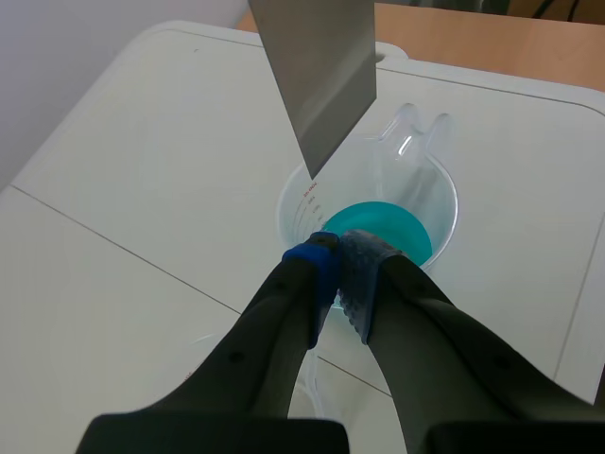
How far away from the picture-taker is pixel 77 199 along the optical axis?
0.386m

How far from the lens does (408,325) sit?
0.088 meters

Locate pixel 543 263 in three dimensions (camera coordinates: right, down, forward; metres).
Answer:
(0.158, 0.019, 0.246)

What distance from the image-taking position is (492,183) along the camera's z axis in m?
0.280

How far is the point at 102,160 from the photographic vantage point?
401mm

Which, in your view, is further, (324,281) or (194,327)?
(194,327)

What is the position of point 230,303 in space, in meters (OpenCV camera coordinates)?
(-0.059, 0.054, 0.293)

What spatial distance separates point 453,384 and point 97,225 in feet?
1.234

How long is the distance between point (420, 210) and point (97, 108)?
0.402 meters

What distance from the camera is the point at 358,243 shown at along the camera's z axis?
118 millimetres

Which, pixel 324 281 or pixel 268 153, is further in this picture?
pixel 268 153

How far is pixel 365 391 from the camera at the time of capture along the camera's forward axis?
0.790 feet

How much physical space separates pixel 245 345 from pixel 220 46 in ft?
1.466

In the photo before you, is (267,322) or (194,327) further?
(194,327)

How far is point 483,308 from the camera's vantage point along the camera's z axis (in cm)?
24.4

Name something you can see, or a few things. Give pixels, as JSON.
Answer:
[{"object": "blue beaker", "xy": [445, 195]}]

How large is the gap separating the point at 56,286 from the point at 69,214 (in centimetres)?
7.8

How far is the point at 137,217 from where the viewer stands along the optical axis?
1.166 ft
